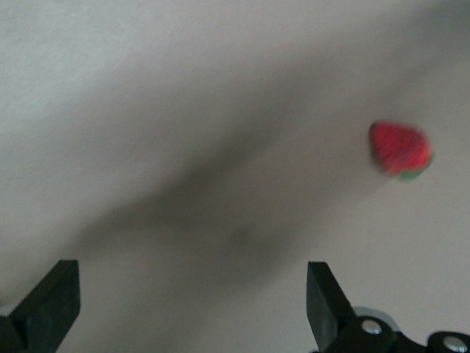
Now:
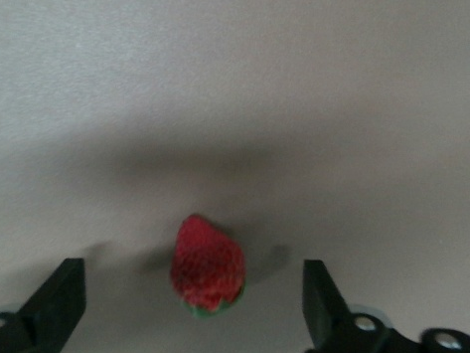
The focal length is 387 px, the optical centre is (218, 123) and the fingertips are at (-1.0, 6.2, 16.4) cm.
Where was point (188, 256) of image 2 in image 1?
[391, 148]
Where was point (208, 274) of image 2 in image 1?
[408, 152]
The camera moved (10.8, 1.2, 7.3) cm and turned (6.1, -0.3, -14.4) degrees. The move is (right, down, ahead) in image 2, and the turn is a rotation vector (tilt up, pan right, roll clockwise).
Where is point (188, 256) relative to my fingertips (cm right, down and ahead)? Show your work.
In image 1: (391, 148)
Lens distortion: small
Without the rotation = (391, 148) rotated by (-6.1, 0.3, 14.4) degrees = (380, 233)
Shift in x = 380 - 188 = 192 px
Pixels from centre = 380 - 218 = 162 px
Depth = (focal length × move right - pixels from centre × move ahead) / shift = (387 × 10.8 - 162 × 7.3) / 192 = (4179.6 - 1182.6) / 192 = 2997 / 192 = 15.6 cm
Right of the camera = (x - centre x) × depth / focal length = (188 - 218) × 15.6 / 387 = -1.2 cm
Down from the camera = (y - centre y) × depth / focal length = (256 - 123) × 15.6 / 387 = 5.4 cm
Offset = (right, down, depth) - fingertips = (-1.2, 5.4, 15.6) - (-1.0, 6.2, 16.4) = (-0.2, -0.8, -0.8) cm
Would the fingertips close on that exact spot? yes
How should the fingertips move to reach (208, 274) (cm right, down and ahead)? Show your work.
In image 1: (408, 152)
Lens distortion: small
Without the rotation = (408, 152) rotated by (-6.1, 0.3, 14.4) degrees = (396, 242)
Shift in x = 396 - 208 = 188 px
Pixels from centre = 396 - 218 = 178 px
Depth = (focal length × move right - pixels from centre × move ahead) / shift = (387 × 10.8 - 178 × 7.3) / 188 = (4179.6 - 1299.4) / 188 = 2880.2 / 188 = 15.3 cm
Right of the camera = (x - centre x) × depth / focal length = (208 - 218) × 15.3 / 387 = -0.4 cm
Down from the camera = (y - centre y) × depth / focal length = (274 - 123) × 15.3 / 387 = 6.0 cm
Offset = (right, down, depth) - fingertips = (-0.4, 6.0, 15.3) - (-1.0, 6.2, 16.4) = (0.6, -0.2, -1.1) cm
Would the fingertips close on that exact spot? yes
